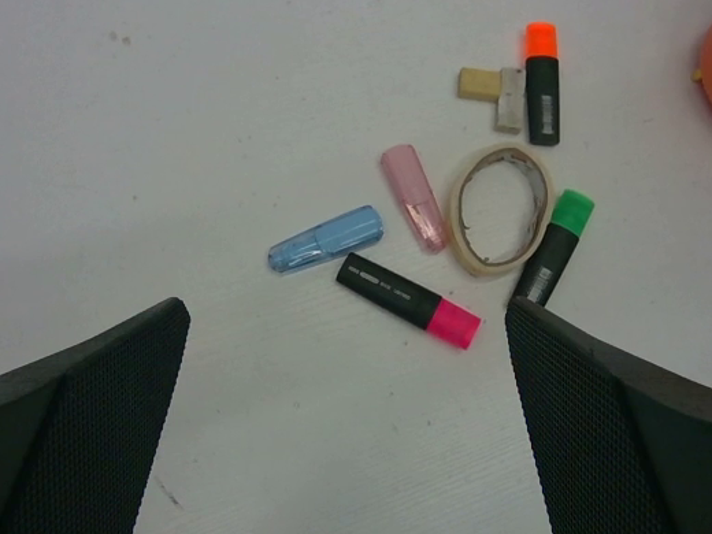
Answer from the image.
the translucent blue highlighter width, estimated: 26 millimeters
the translucent blue highlighter longest dimension: 86 millimeters
